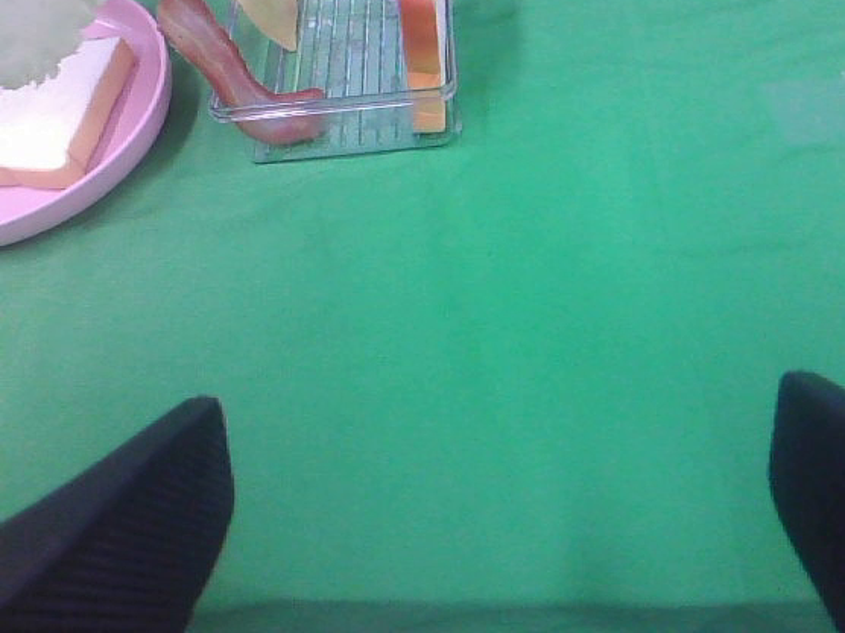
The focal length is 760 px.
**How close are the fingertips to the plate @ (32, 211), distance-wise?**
Distance is 368 mm.

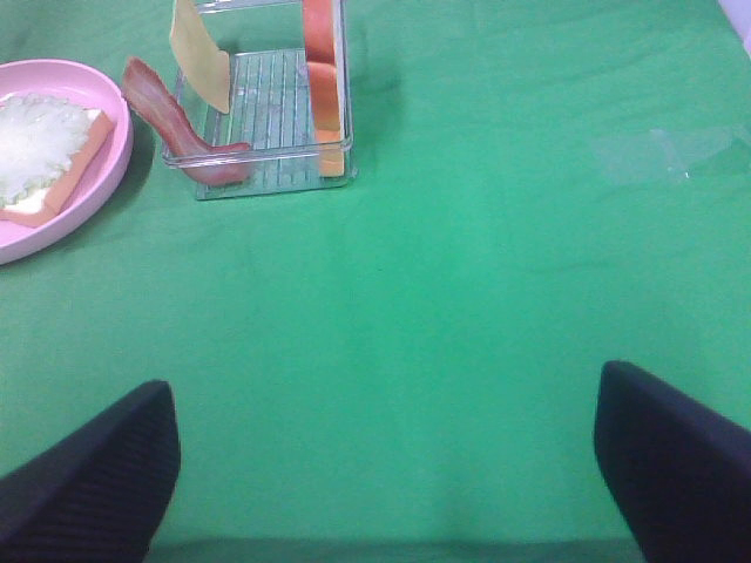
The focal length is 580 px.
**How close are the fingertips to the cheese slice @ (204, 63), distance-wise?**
Distance is 442 mm.

